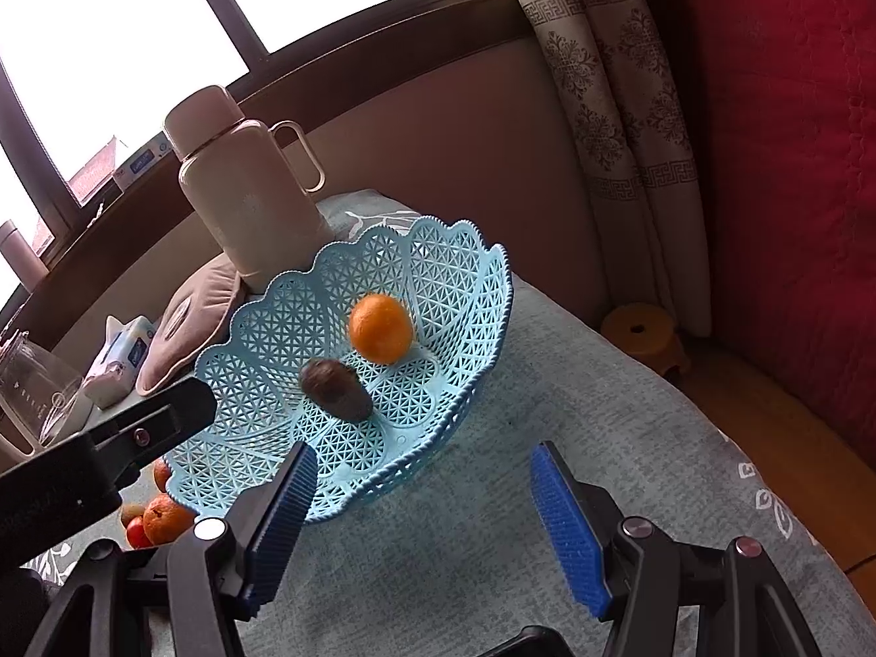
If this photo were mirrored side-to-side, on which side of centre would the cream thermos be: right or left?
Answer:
Right
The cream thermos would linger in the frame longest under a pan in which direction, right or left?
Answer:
Left
